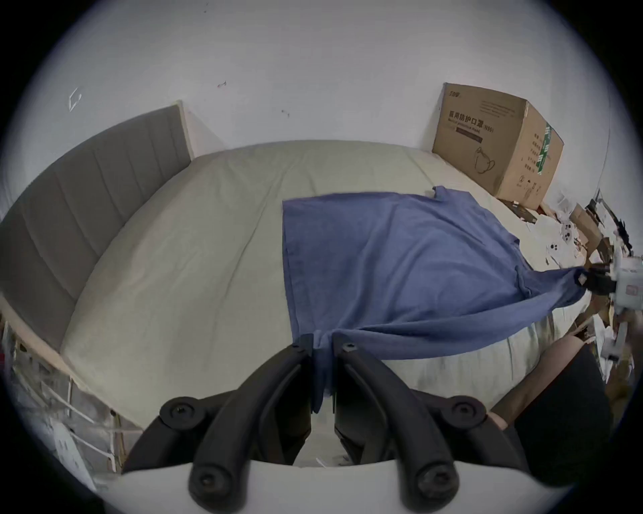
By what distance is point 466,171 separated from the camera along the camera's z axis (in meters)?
0.745

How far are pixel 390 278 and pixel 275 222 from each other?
0.253 meters

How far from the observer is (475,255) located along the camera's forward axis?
0.315 metres

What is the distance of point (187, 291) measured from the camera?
0.871 ft

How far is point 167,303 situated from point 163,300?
0.049 feet

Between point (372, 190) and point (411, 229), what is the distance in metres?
0.184

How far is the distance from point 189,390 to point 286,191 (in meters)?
0.472

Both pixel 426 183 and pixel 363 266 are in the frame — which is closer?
pixel 363 266

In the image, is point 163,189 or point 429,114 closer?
point 163,189

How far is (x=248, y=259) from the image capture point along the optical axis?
0.315 metres

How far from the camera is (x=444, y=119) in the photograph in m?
0.794

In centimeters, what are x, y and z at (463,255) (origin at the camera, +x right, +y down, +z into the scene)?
(28.6, -0.5, 31.6)

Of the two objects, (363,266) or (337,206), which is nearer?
(363,266)

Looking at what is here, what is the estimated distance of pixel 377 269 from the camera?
0.964 feet

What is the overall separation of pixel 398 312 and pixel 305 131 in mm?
1045

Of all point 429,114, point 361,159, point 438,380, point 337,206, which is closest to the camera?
point 438,380

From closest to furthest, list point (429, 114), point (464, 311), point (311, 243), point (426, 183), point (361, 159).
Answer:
point (464, 311) → point (311, 243) → point (426, 183) → point (361, 159) → point (429, 114)

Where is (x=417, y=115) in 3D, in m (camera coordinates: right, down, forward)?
(0.572, -0.857, 0.841)

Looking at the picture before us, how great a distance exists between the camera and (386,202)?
0.427 m

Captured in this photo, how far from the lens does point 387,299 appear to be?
0.257 meters

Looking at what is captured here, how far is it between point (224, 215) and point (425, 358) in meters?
0.479

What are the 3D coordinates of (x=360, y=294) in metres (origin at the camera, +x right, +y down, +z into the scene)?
(0.054, 0.051, 0.261)

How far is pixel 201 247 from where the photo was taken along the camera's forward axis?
13.24 inches
